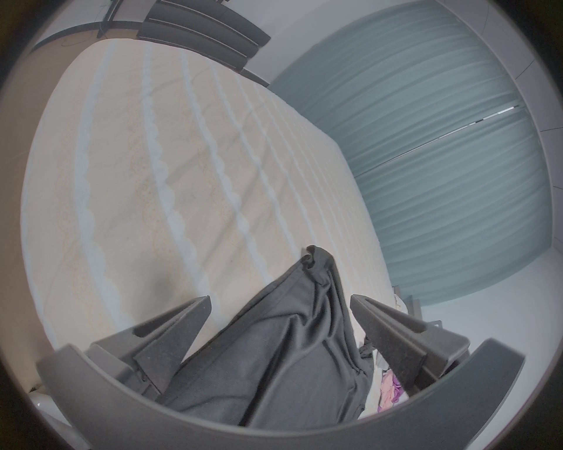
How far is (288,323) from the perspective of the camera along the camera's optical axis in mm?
175

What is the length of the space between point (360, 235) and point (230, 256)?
0.612m

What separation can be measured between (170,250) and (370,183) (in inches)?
63.18

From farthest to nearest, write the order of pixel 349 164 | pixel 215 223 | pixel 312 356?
pixel 349 164 → pixel 312 356 → pixel 215 223

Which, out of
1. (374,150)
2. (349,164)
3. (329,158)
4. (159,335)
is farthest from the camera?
(349,164)

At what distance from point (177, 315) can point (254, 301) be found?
10.5cm

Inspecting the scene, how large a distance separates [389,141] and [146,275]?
170.5 cm

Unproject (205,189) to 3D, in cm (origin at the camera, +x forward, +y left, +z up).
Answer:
(15.9, 8.5, 4.0)

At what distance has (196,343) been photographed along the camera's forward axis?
0.101 m

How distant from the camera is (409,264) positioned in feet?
4.154

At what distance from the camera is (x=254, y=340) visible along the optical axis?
0.442 feet

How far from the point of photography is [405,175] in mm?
1110

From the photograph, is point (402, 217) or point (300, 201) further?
point (402, 217)

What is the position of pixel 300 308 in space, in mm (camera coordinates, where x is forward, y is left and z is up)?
(195, -27, -116)

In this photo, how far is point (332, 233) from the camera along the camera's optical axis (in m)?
0.380

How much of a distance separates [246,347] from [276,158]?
0.312 meters

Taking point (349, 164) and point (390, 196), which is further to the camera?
point (349, 164)

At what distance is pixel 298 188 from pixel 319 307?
0.762 feet

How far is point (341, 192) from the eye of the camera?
604 millimetres

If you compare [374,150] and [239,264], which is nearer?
[239,264]

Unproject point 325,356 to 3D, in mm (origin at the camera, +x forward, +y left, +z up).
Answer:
(204, -76, -226)

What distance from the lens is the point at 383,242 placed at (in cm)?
138.5

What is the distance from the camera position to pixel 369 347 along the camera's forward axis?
1.003 feet
